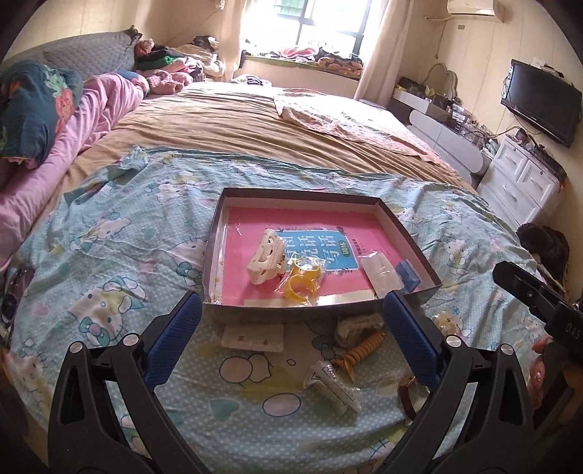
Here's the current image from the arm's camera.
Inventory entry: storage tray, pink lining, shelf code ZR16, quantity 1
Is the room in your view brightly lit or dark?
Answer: The room is brightly lit, with daylight coming through the window.
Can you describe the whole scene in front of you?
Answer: You are looking over a bed in a bedroom, where a pink-lined tray and several small objects rest on a pale blue patterned cover. Pillows and a pink cloth lie on the left, and a window with light curtains is at the back. On the right are white drawers and a wall-mounted screen, and black gripper parts reach in from the bottom.
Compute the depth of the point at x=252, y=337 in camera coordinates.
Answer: approximately 8.4 inches
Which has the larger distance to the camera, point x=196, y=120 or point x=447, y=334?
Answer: point x=196, y=120
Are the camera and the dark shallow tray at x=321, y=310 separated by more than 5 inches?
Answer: yes
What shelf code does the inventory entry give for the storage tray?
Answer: The shelf code is ZR16.
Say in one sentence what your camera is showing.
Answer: A bed with a patterned cover holds a dark-rimmed tray with a pink lining, with small items in and around it and black gripper parts along the bottom of the view.
